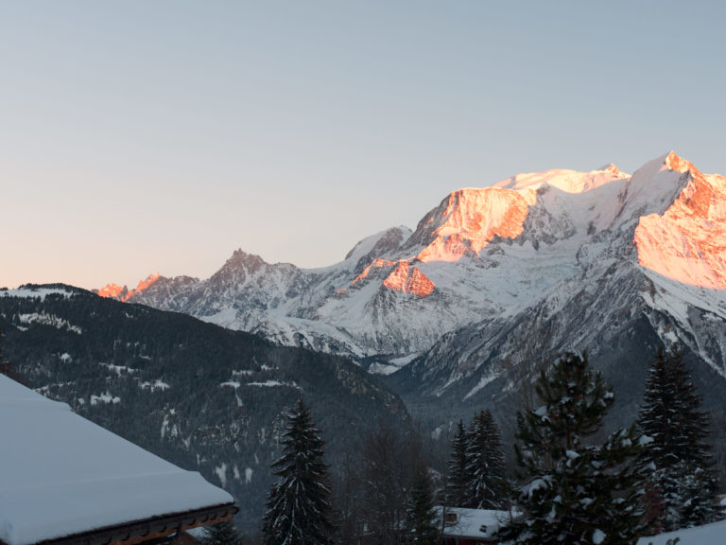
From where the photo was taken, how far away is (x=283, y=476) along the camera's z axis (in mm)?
38946

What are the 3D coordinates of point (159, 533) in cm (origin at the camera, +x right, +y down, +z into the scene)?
(-259, 331, 920)

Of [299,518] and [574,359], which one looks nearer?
[574,359]

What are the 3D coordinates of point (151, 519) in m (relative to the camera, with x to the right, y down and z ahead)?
(-2.59, 3.04, 8.88)

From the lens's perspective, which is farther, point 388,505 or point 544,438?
point 388,505

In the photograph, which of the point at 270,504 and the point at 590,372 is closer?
the point at 590,372

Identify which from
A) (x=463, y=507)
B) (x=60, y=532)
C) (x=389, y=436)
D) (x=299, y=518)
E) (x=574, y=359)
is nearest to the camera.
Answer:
(x=60, y=532)

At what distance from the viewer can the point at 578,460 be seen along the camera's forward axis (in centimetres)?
1716

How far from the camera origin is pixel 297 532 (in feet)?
120

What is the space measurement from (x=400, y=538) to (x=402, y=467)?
6.39m

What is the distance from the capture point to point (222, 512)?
10.5 metres

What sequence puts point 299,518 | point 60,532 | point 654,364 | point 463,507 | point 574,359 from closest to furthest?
point 60,532, point 574,359, point 299,518, point 654,364, point 463,507

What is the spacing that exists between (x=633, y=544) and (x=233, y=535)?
95.4 feet

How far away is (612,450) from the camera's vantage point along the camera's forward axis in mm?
17180

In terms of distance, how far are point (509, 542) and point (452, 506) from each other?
130 ft

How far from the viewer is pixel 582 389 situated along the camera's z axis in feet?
59.5

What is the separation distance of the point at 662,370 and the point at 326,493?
21942 millimetres

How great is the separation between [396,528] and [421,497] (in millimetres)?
6948

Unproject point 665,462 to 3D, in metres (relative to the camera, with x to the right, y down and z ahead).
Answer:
(17.16, 10.77, 41.73)

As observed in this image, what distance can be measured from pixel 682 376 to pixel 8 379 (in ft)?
141

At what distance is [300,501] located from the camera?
37.3 m

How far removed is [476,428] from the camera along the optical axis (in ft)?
187

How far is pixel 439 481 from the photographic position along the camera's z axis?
223 ft
